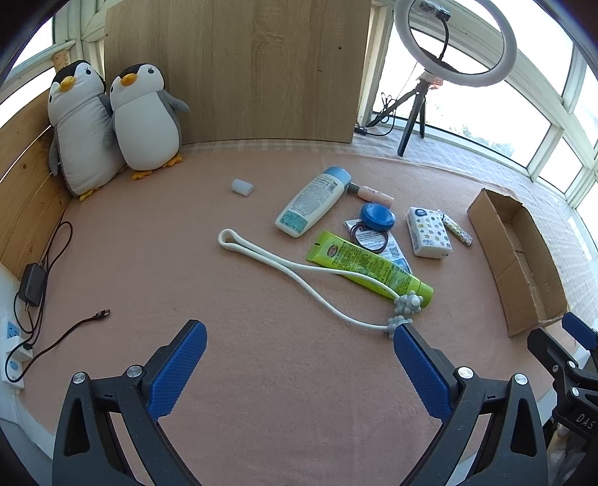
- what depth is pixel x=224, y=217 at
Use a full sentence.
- In this image, the depth of pixel x=224, y=217 is roughly 30.3 cm.
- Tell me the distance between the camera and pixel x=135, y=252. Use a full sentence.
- The depth of pixel x=135, y=252 is 26.0 cm.
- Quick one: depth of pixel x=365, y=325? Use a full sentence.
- The range from the camera to pixel x=365, y=325 is 23.3 cm.
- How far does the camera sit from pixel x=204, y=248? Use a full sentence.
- The scene depth at pixel x=204, y=248 is 27.3 cm.
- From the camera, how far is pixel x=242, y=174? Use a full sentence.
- The distance from the camera to pixel x=242, y=174 is 35.8 cm.
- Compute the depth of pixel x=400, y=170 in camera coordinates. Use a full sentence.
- Pixel x=400, y=170 sits 41.0 cm from the camera.
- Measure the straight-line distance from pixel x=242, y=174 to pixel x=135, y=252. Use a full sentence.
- The real-world distance between pixel x=242, y=174 and pixel x=135, y=252 is approximately 20.9 cm.
